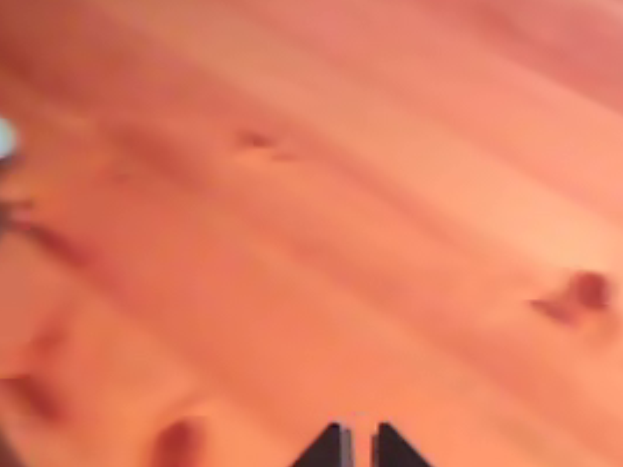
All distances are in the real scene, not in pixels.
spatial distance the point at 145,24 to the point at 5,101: 7.1 centimeters.
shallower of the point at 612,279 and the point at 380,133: The point at 612,279.
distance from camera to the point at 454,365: 34.9 centimeters.
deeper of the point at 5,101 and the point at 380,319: The point at 5,101.
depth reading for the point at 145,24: 48.1 centimeters.
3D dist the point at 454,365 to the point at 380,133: 11.1 centimeters.
